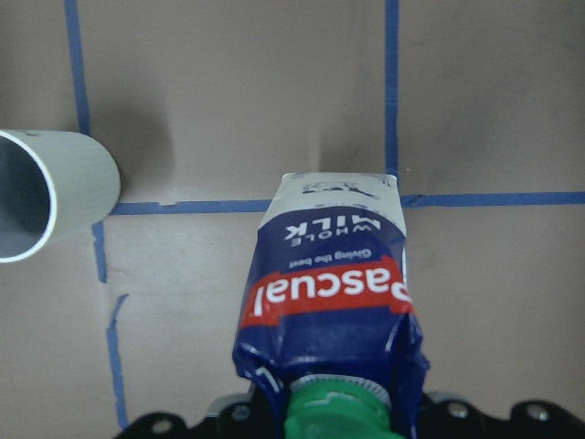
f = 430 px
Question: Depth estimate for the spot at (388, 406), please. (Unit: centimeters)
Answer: 11.4 centimeters

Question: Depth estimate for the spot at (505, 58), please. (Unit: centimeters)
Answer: 31.5 centimeters

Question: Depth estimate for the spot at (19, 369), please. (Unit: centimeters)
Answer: 38.8 centimeters

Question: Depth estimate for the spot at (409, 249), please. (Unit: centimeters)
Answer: 34.8 centimeters

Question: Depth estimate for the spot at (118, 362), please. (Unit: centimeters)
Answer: 38.2 centimeters

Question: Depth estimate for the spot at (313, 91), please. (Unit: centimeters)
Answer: 32.6 centimeters

